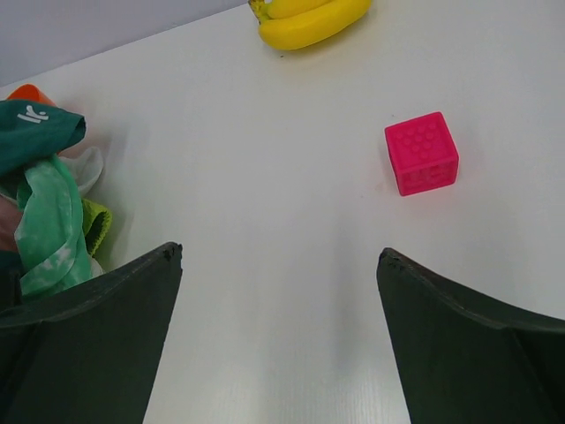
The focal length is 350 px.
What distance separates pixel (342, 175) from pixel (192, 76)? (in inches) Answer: 12.7 in.
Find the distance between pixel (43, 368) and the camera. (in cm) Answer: 6.6 cm.
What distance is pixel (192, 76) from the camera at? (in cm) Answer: 55.1 cm.
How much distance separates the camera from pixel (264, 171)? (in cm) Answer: 42.7 cm.
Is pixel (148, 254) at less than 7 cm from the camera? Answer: No.
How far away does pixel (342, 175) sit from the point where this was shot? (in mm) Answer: 386 mm.
